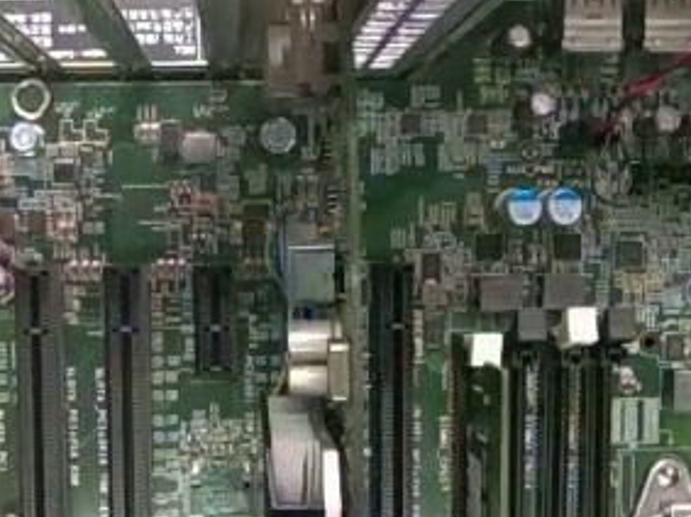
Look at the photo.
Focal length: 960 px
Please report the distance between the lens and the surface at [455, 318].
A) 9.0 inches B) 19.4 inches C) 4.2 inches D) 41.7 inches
A

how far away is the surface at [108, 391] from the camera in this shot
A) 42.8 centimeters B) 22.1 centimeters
B

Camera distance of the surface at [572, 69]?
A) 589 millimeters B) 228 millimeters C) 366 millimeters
B

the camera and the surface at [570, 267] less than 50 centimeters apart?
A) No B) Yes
B

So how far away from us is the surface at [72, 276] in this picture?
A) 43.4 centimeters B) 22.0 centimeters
B

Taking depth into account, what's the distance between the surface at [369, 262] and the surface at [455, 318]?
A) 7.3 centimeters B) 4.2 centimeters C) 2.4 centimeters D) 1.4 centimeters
C

